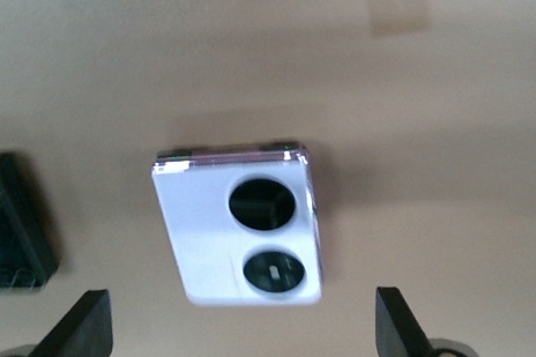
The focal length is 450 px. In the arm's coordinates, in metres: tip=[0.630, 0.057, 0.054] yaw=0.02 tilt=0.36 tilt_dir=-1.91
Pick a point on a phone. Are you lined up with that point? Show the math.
Phone: at (238, 206)
Going straight down, the gripper lands at: (264, 218)
Gap right in the picture ≈ -0.012 m
Gap up in the picture ≈ 0.006 m
Picture right, in the arm's axes = (cos(yaw), sin(yaw)) = (cos(0.02), sin(0.02)) = (1.000, 0.020)
Picture up, in the arm's axes = (-sin(yaw), cos(yaw)) = (-0.020, 1.000)
Move = gap right × picture right + gap up × picture up = -0.012 × (1.000, 0.020) + 0.006 × (-0.020, 1.000) = (-0.012, 0.006) m
New position = tip + move = (0.630, 0.057) + (-0.012, 0.006) = (0.618, 0.063) m
Distance to move = √((-0.012)² + 0.006²) = 0.013 m
Lined up (within 0.02 m)? 0.013 < 0.02, so yes
